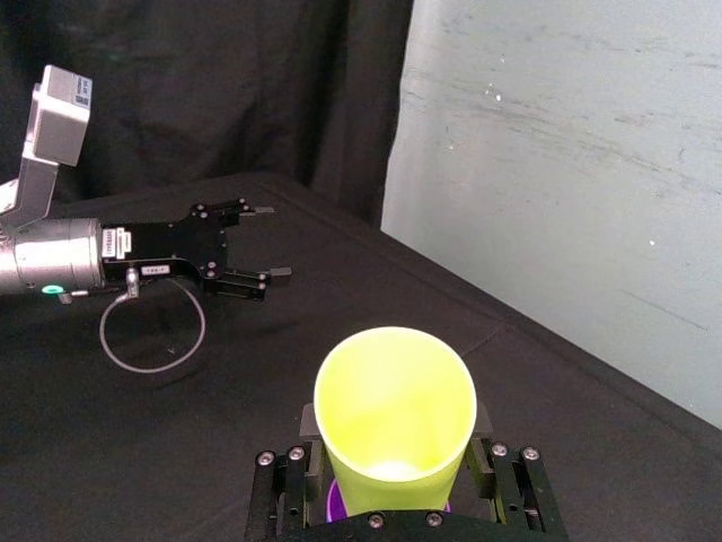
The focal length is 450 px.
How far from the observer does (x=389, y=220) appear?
1074mm

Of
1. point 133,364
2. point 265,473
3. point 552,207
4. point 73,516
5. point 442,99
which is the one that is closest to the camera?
point 265,473

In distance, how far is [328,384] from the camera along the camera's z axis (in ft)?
0.55

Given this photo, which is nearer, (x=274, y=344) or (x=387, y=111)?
(x=274, y=344)

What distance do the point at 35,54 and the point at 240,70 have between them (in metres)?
0.28

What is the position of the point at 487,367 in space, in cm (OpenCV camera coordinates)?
(12.6, 9.2, 45.4)

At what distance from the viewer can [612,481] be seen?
0.35 metres

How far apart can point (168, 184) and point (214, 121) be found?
143 mm

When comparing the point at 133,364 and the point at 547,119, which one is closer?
the point at 133,364

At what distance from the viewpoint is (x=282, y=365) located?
43.4cm

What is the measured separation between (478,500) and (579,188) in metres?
0.54

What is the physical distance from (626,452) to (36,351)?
1.799 ft

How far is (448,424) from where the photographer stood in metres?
0.17

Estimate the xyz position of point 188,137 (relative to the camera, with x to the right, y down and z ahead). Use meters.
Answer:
(-0.303, -0.243, 0.761)

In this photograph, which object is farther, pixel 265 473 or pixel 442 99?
pixel 442 99

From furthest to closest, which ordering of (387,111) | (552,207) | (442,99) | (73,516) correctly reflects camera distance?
1. (442,99)
2. (387,111)
3. (552,207)
4. (73,516)

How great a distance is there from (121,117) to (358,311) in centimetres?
52.5

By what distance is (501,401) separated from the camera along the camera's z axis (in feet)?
1.37

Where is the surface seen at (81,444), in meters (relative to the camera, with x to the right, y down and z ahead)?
(-0.222, 0.130, 0.345)

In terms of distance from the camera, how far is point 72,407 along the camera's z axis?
0.37 metres

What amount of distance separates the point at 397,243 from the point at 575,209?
0.30 metres

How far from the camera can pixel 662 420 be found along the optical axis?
0.41 m

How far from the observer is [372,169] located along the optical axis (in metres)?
0.85
